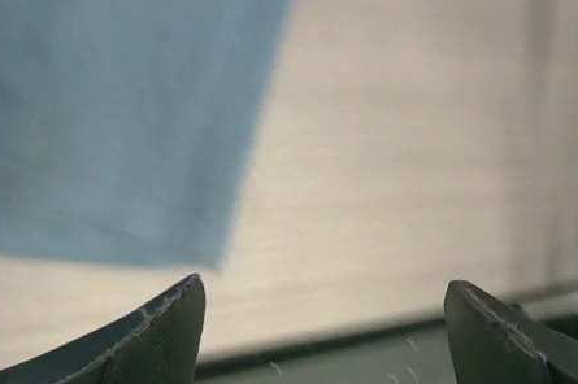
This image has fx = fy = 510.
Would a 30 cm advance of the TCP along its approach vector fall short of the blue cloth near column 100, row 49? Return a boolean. false
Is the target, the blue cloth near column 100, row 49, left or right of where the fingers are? left
